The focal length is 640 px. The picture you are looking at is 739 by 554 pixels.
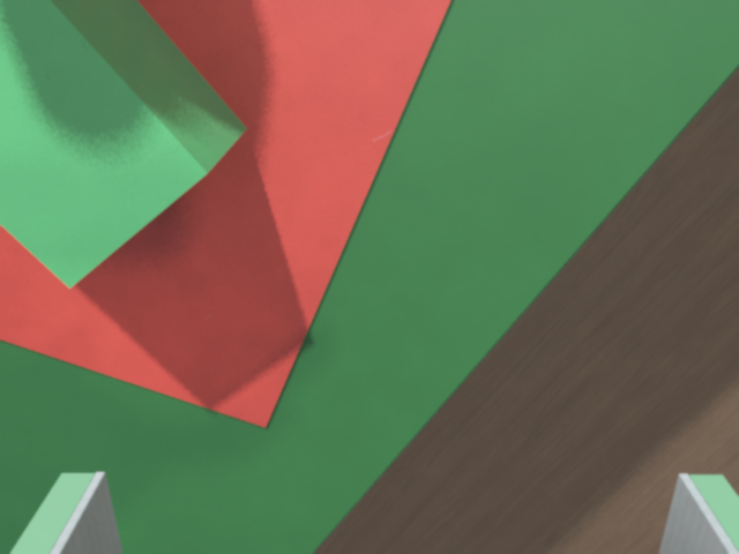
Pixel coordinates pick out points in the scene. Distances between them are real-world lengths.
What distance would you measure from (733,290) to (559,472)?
1.318ft

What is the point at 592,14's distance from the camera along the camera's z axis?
21.7cm

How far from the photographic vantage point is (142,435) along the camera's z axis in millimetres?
291

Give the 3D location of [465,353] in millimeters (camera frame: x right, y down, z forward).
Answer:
(41, 33, 273)

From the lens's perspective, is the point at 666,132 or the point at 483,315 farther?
the point at 483,315

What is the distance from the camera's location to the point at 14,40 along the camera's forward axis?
0.161 metres

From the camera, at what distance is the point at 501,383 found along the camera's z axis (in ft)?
3.269

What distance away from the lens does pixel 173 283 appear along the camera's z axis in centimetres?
25.7

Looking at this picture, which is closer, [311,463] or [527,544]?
[311,463]

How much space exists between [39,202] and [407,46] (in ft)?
0.419

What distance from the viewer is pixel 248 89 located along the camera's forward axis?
0.226m

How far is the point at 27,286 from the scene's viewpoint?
258 mm

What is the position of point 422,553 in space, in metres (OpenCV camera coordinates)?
(0.095, 0.499, 1.146)

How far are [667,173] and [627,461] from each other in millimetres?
491

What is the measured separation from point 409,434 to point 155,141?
0.585 feet

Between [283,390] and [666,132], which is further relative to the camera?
[283,390]

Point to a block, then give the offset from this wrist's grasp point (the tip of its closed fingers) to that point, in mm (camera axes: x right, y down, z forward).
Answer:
(97, 127), offset (-76, -75, 75)

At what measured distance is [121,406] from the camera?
28.4 cm
